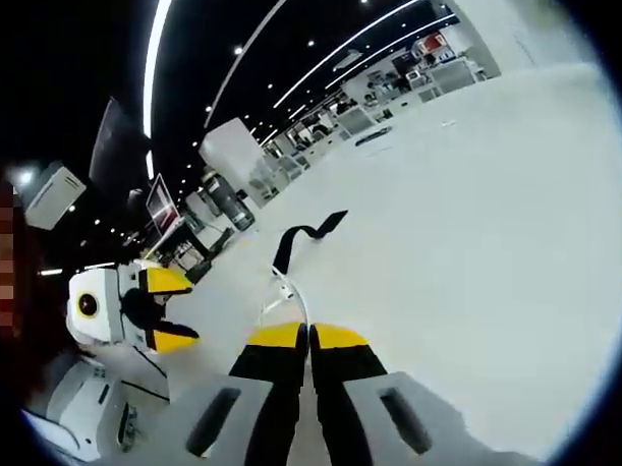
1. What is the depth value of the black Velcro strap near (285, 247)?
Estimated at 24.1 cm.
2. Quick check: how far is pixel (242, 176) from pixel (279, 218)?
426.2 cm or so.
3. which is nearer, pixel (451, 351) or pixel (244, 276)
Pretty sure it's pixel (451, 351).
